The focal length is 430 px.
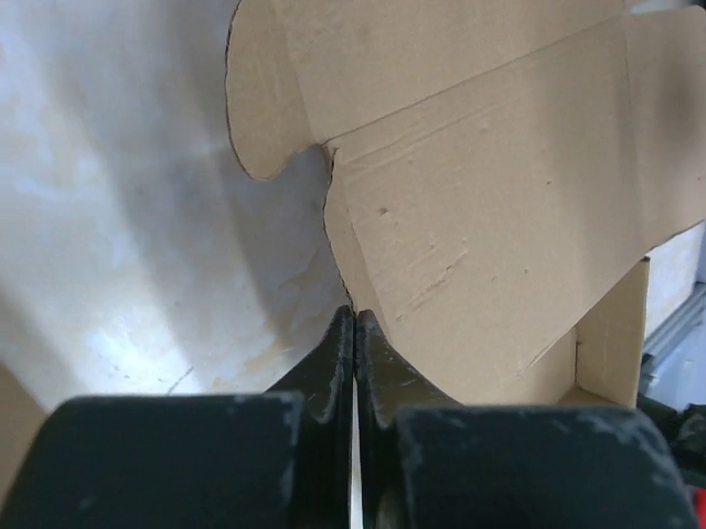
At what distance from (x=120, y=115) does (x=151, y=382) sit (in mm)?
113

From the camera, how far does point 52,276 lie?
15.7 cm

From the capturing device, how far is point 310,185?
8.34 inches

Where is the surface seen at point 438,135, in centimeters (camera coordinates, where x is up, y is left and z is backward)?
(6.0, -3.7, -20.0)

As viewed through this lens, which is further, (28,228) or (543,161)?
(543,161)

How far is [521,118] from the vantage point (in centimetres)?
23.1

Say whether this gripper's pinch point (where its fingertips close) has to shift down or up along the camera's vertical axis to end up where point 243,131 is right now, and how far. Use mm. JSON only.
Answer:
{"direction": "up", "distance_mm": 65}

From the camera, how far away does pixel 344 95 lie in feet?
0.548

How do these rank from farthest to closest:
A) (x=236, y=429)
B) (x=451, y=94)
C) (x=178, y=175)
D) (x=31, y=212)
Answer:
1. (x=451, y=94)
2. (x=178, y=175)
3. (x=31, y=212)
4. (x=236, y=429)

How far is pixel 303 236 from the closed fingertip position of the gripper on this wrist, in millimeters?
81

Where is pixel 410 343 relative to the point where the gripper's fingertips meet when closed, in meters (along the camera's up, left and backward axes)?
(-0.019, -0.025, -0.063)

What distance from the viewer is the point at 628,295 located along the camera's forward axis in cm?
35.1

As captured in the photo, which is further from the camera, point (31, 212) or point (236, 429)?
point (31, 212)

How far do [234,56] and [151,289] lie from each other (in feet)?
0.327

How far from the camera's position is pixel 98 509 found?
29mm

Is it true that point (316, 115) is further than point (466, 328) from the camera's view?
No

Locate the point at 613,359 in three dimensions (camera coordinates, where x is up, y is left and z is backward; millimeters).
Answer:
(-85, -229, -384)

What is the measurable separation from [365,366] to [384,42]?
138mm

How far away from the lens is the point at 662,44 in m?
0.286

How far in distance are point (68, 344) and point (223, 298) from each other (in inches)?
2.46

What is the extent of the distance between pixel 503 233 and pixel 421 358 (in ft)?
0.276

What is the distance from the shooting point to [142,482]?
0.099 ft

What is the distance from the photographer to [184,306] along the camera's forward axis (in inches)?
7.50

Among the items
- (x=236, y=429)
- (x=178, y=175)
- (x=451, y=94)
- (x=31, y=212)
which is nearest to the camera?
(x=236, y=429)

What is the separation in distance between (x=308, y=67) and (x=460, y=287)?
13.1 cm

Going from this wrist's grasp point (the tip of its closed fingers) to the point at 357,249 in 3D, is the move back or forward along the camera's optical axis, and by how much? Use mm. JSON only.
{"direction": "forward", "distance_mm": 35}

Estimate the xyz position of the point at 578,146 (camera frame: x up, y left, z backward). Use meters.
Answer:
(0.074, -0.136, -0.265)
